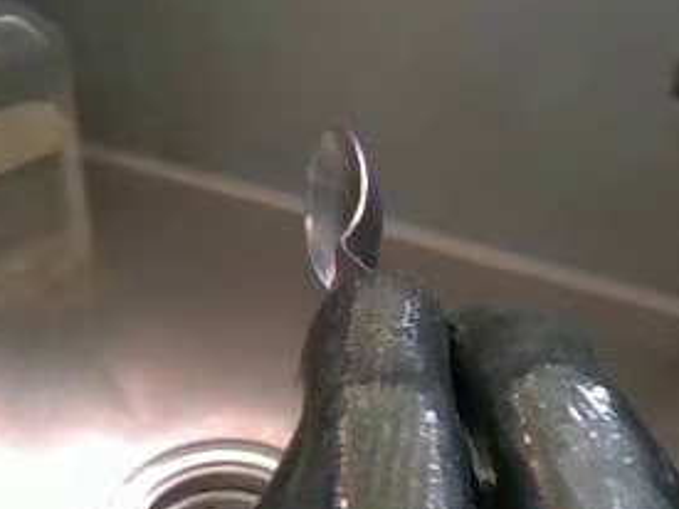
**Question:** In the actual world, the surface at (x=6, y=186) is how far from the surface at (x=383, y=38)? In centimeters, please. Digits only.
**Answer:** 18.5

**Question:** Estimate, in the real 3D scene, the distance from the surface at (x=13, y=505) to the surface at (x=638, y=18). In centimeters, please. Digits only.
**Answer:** 32.4

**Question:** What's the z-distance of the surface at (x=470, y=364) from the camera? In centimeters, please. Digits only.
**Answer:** 8.1

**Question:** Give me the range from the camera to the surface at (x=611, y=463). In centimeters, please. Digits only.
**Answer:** 6.7

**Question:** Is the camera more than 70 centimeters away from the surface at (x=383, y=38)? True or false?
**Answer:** False.

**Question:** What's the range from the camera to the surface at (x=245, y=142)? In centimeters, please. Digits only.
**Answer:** 52.5

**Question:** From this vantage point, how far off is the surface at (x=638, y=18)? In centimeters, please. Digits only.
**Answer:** 40.9

